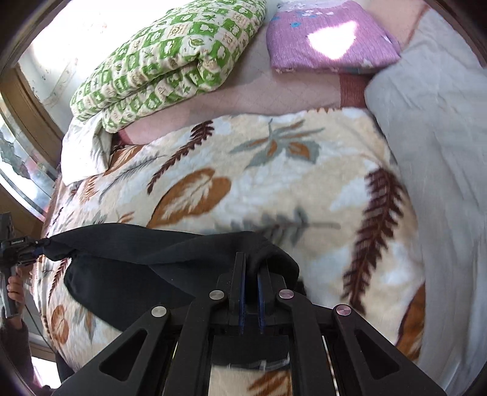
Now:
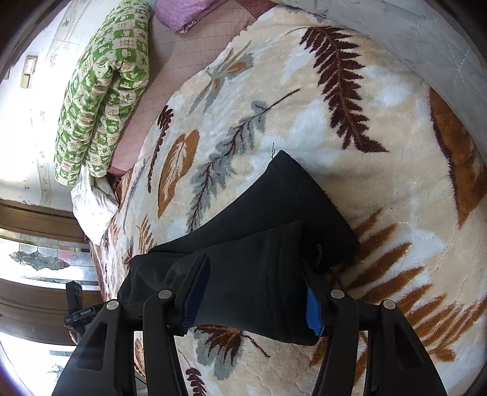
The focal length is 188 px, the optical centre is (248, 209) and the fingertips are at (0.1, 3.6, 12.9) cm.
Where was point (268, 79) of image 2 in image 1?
[321, 193]
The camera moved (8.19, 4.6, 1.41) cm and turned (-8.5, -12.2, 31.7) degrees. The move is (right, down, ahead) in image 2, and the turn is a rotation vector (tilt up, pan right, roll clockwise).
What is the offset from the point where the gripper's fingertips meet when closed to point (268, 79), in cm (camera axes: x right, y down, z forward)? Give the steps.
Match in image 1: (321, 193)
Lens distortion: significant, but it mostly cancels in the depth
Corrected for the turn = (321, 193) rotated by (8.5, 12.2, -31.7) degrees = (343, 108)
Disparity in x = 343 − 268 = 75 px
Pixels from centre = 343 − 248 = 95 px
Depth = (focal length × move right − pixels from centre × move ahead) / disparity = (188 × 8.19 − 95 × 1.41) / 75 = (1539.72 − 133.95) / 75 = 1405.77 / 75 = 18.7 cm
Right of the camera ≈ 2.5 cm
Down from the camera ≈ -15.7 cm
From the fingertips = (right, down, depth) − fingertips = (2.5, -15.7, 18.7) − (0.1, 3.6, 12.9) = (2.4, -19.3, 5.8) cm
Is that point where the fingertips would close? no
